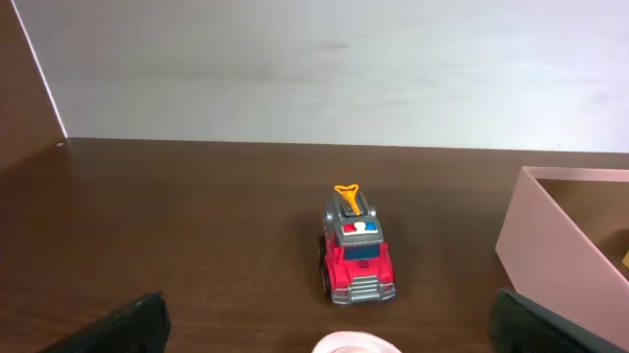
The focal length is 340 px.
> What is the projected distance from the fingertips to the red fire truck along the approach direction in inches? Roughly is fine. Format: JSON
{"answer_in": 7}
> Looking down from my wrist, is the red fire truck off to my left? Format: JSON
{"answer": false}
